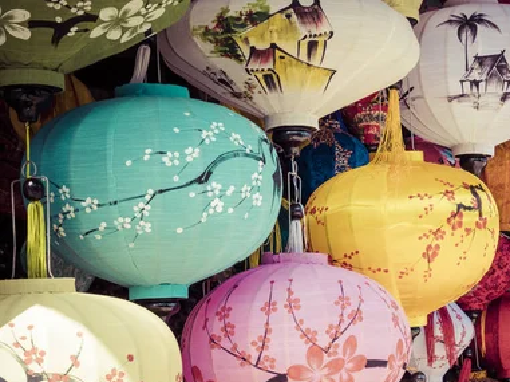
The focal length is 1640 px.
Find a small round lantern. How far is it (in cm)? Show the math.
Location: (295, 347)
Edges: (185, 361), (407, 331)
Span in the image = √((407 - 185)² + (361 - 331)²) = 224 px
Actual span ≈ 30.6 cm
Distance from the camera = focal length · actual span / span in the image = 1640 · 30.6 / 224 = 224.0 cm
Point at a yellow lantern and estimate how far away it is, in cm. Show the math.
Location: (406, 224)
Edges: (328, 181), (486, 270)
Span in the image = √((486 - 328)² + (270 - 181)²) = 181 px
Actual span ≈ 27.3 cm
Distance from the camera = focal length · actual span / span in the image = 1640 · 27.3 / 181 = 247.4 cm
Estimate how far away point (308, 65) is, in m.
2.300
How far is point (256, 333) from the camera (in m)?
2.224
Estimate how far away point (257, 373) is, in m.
2.216
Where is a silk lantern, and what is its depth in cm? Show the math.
Location: (157, 189)
Edges: (39, 170), (280, 197)
Span in the image = √((280 - 39)² + (197 - 170)²) = 243 px
Actual span ≈ 31.7 cm
Distance from the camera = focal length · actual span / span in the image = 1640 · 31.7 / 243 = 213.9 cm
